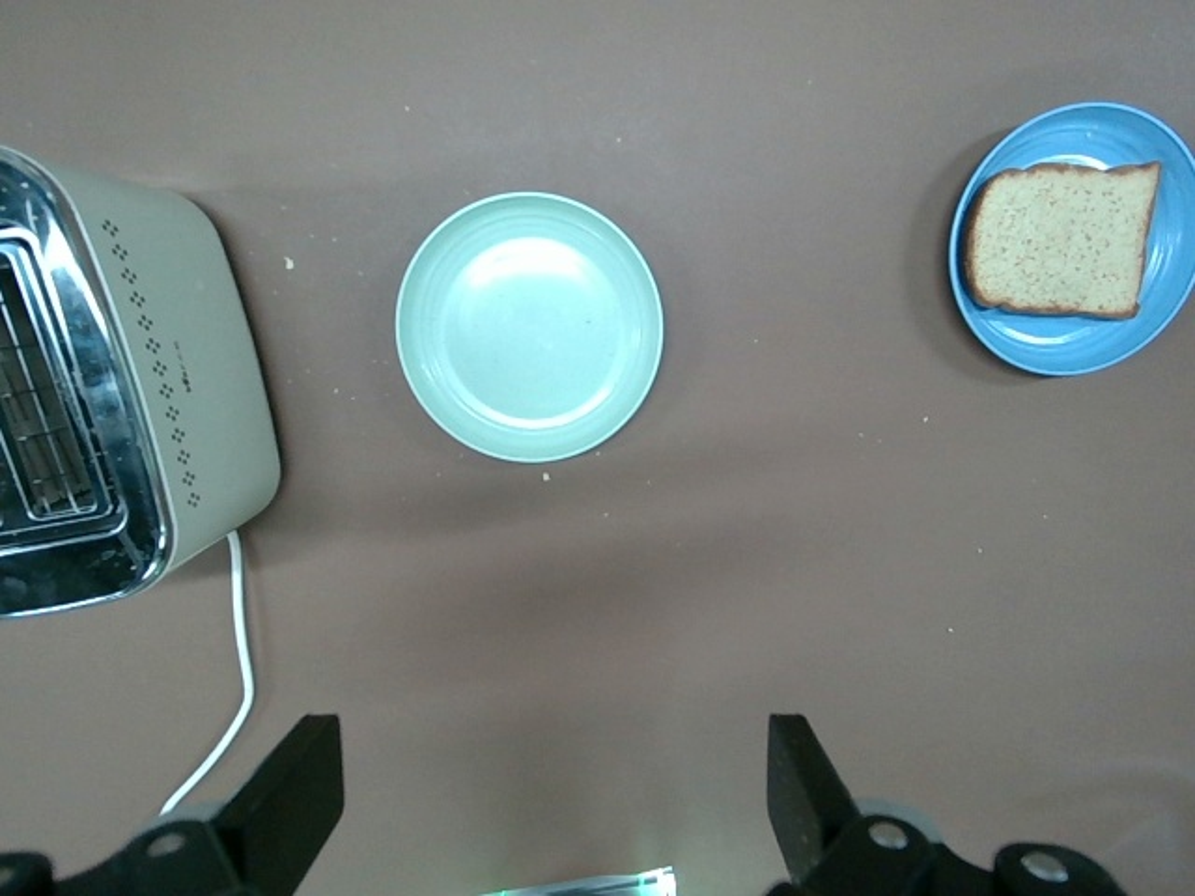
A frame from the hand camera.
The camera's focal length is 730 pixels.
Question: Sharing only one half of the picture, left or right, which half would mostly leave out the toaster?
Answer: Right.

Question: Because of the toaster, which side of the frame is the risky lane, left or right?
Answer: Left.

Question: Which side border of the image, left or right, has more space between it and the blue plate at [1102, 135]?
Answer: Left.

